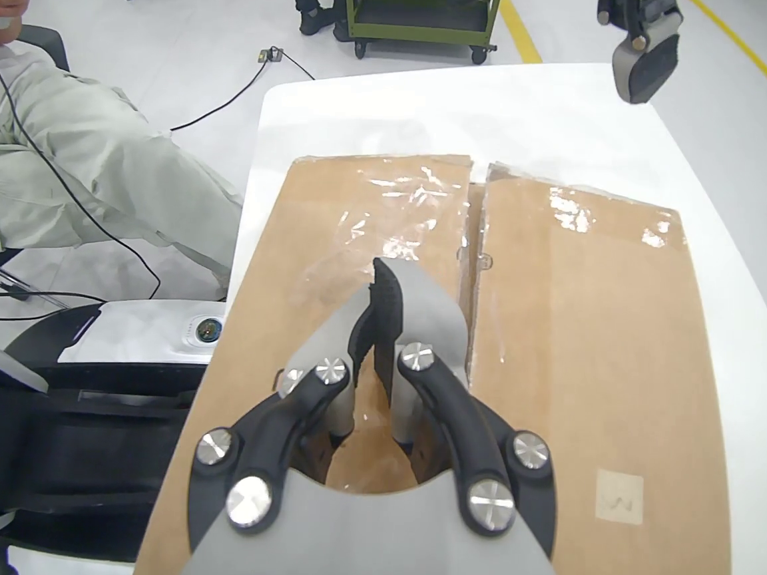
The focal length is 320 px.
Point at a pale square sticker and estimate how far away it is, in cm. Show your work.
Position in the image: (620, 496)
Opposite edges: (618, 522), (621, 473)
Apparent size = sqrt((621 - 618)**2 + (522 - 473)**2) = 49 px
Actual size ~ 1.9 cm
Distance = focal length * actual size / apparent size = 320 * 1.9 / 49 = 12.4 cm
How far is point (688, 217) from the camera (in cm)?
35.3
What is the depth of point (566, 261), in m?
0.16
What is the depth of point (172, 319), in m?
0.61
